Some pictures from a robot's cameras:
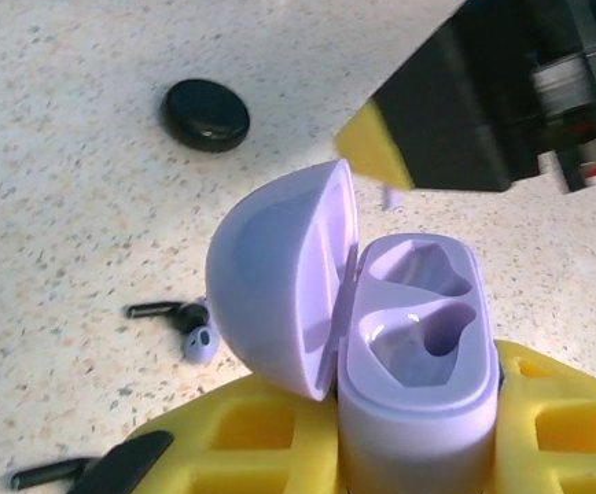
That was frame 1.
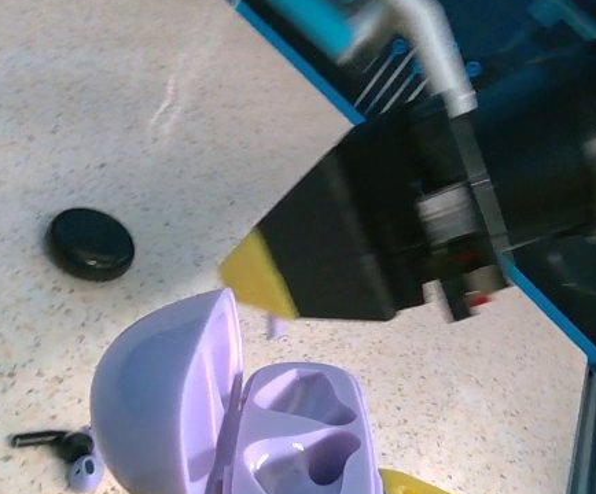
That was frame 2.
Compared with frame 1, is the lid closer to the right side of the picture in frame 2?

no

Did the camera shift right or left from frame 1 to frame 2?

right

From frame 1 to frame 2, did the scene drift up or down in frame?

down

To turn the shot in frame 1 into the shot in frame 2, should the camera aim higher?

yes

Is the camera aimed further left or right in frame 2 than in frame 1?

right

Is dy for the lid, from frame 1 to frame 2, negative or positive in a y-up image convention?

negative

